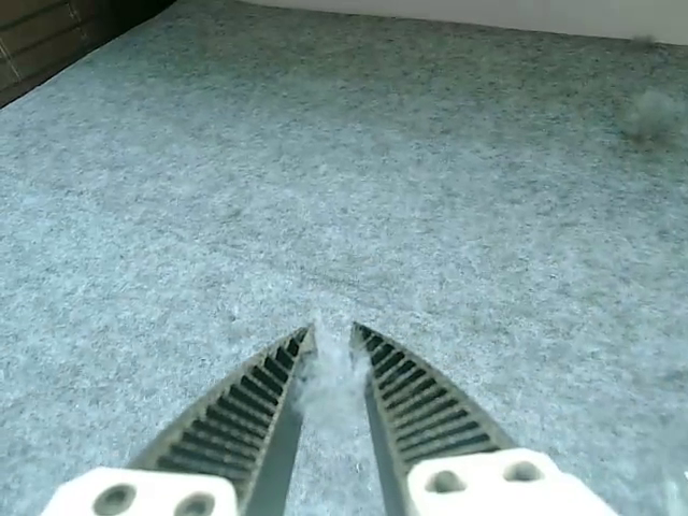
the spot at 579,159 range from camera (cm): 28
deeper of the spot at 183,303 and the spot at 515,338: spot at 183,303
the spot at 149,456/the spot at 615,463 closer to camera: spot at 149,456
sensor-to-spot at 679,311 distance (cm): 21
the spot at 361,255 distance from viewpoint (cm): 25
